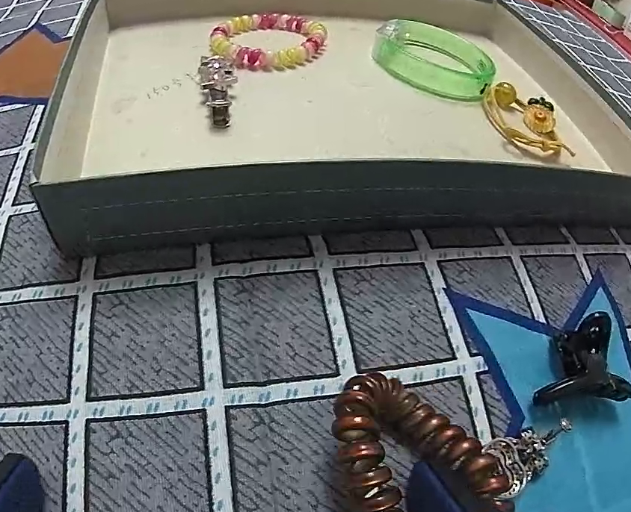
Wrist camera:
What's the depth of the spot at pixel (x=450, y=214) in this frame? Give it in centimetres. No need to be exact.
17 cm from the camera.
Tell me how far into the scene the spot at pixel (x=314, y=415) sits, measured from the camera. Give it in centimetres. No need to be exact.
Maybe 12 cm.
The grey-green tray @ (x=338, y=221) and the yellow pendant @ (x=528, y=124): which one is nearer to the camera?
The grey-green tray, it seems.
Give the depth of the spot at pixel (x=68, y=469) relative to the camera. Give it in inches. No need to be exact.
The camera is 4 in from the spot at pixel (x=68, y=469).
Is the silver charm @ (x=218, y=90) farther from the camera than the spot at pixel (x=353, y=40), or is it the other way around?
The spot at pixel (x=353, y=40) lies farther out.
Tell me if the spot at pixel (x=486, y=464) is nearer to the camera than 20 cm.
yep
